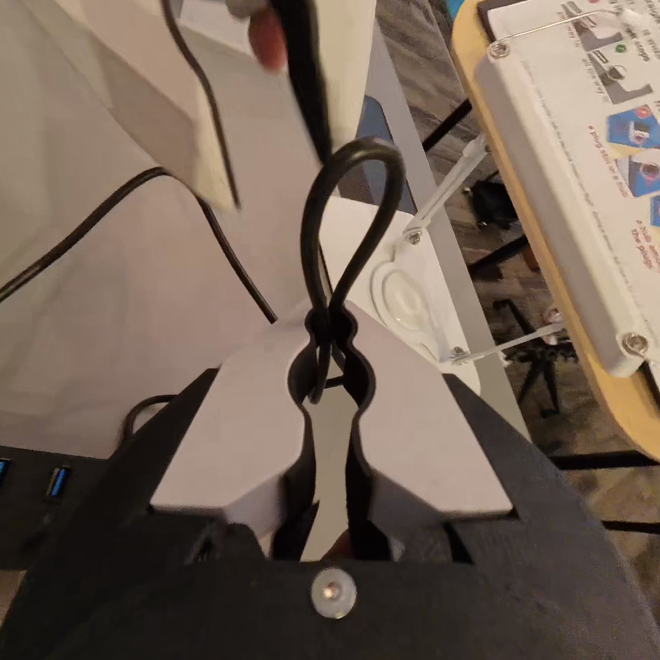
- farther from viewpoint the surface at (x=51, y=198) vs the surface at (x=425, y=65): The surface at (x=425, y=65).
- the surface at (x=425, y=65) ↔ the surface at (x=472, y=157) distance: 3.028 m.
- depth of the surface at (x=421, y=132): 2.315 m.
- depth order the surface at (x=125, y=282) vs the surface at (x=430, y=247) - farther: The surface at (x=430, y=247).
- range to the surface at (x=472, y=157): 0.285 m.
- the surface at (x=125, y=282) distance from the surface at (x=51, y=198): 0.064 m.
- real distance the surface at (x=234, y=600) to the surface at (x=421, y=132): 2.652 m.
